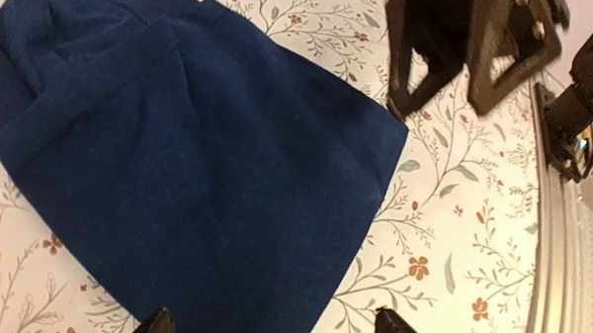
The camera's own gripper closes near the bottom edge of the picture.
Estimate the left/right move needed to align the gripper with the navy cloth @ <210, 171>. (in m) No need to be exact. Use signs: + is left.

+0.04

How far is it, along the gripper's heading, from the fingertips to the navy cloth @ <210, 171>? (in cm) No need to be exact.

11

